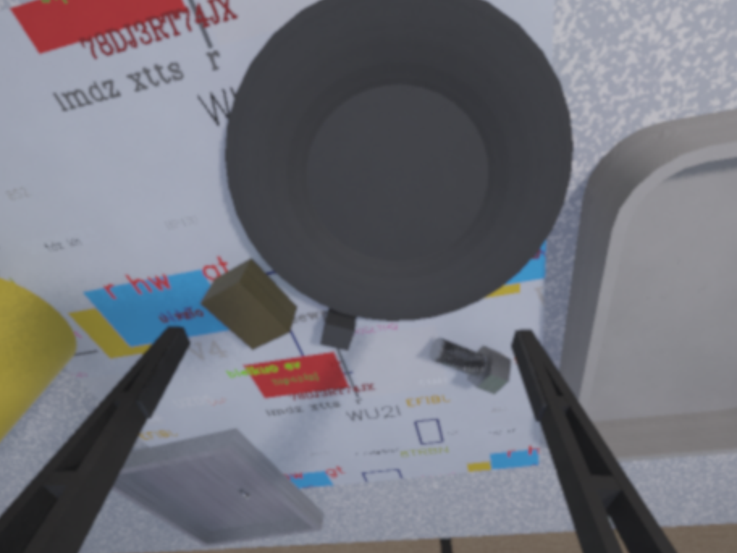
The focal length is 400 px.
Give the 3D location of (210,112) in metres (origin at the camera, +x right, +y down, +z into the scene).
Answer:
(-0.068, -0.071, 0.181)

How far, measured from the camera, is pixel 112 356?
276 millimetres

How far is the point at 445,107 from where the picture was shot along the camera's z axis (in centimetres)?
17.0

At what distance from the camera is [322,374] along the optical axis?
0.277m

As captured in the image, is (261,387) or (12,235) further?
(261,387)

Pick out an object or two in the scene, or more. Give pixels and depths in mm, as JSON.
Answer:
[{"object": "bolt", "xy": [479, 366], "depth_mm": 239}, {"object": "plate", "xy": [398, 151], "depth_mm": 182}, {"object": "tray", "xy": [736, 272], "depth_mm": 211}, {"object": "cube", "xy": [338, 330], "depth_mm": 228}, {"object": "block", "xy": [251, 304], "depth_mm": 213}]

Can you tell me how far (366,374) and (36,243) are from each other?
205mm

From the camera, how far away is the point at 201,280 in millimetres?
234

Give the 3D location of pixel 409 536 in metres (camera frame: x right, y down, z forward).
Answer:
(0.048, 0.298, 0.434)

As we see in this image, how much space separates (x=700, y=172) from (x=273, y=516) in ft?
1.486

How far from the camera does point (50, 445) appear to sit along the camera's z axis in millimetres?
349

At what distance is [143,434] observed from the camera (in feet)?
1.082

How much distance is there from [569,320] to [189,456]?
30.2 cm

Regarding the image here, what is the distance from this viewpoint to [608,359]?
0.254 metres

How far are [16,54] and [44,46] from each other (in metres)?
0.013

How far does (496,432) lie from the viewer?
0.309m
